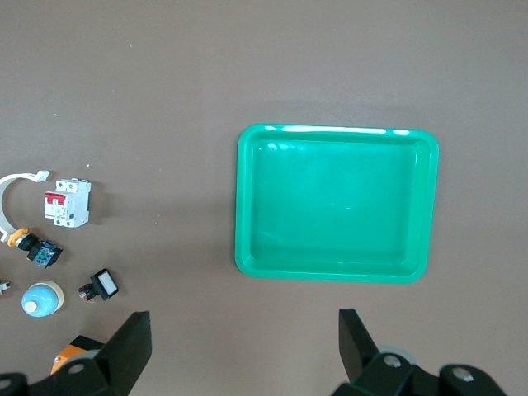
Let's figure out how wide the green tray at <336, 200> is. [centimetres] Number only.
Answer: 33.1
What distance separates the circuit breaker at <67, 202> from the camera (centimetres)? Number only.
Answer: 51.3
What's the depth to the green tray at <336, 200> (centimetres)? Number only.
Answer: 56.1
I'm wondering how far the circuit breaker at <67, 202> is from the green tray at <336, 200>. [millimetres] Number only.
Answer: 448
